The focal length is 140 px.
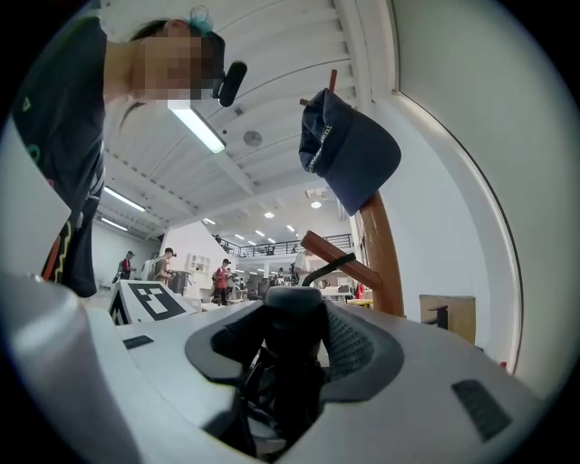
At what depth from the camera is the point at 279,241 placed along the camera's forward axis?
4463mm

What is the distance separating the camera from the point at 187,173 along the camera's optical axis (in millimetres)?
2162

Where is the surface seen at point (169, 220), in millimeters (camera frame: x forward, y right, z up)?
(3616, -4103, 416)

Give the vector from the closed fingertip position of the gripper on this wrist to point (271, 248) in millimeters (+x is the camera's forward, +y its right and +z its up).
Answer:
(4359, -709, -461)

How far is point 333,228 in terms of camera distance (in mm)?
5214

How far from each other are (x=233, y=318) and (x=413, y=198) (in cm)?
129.6

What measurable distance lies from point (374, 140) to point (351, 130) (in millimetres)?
35

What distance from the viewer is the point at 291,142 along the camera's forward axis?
1759 mm

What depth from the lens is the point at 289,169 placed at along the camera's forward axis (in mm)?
2248

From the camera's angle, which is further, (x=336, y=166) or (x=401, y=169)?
(x=401, y=169)

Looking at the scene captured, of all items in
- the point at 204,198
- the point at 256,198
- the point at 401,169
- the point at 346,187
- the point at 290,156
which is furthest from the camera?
the point at 204,198

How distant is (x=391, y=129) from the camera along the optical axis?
0.87 meters

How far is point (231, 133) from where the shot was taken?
1561 millimetres

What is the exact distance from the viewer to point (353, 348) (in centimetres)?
6.1

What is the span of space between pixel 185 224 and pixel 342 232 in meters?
5.54

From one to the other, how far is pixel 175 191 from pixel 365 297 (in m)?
5.04

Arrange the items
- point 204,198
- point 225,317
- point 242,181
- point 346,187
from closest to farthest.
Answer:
point 225,317 → point 346,187 → point 242,181 → point 204,198

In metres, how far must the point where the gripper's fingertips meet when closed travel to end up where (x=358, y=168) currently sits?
0.17

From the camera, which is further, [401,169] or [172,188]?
[172,188]

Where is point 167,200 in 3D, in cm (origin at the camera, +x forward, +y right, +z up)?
(260.3, -306.9, 79.4)

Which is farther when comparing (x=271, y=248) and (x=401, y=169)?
(x=271, y=248)

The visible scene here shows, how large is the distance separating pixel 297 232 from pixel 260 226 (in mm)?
1237

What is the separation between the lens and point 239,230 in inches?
168.40

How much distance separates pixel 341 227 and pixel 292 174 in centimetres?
366.9

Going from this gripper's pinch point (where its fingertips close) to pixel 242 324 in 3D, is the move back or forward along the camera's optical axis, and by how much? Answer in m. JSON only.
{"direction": "back", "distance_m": 0.032}

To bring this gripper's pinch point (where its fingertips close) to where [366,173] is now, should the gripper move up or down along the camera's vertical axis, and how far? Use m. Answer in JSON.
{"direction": "up", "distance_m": 0.124}

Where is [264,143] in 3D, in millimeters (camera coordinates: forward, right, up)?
(1759, -419, 1299)
